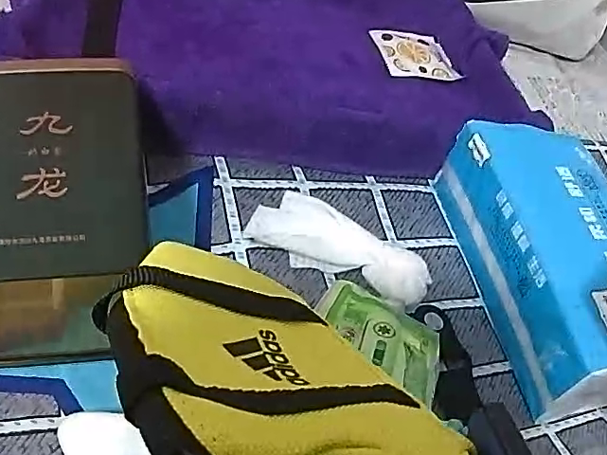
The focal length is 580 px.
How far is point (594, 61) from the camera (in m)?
0.597
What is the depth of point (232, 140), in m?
0.298
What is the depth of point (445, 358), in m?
0.275
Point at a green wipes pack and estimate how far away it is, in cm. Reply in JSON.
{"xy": [384, 336], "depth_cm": 24.0}
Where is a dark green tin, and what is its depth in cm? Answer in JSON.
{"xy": [41, 205], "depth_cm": 18.3}
